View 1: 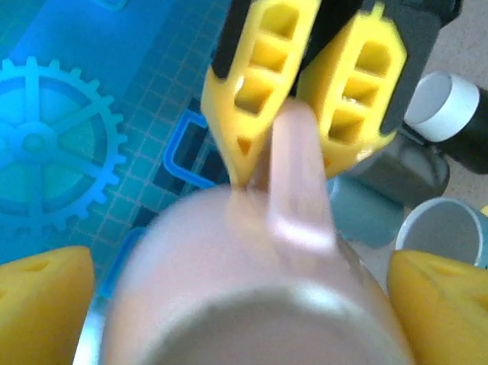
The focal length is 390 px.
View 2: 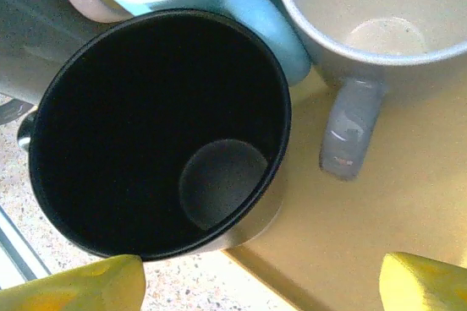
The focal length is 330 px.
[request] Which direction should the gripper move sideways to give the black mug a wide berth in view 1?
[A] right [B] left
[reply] [B] left
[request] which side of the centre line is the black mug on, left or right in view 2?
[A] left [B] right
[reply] [A] left
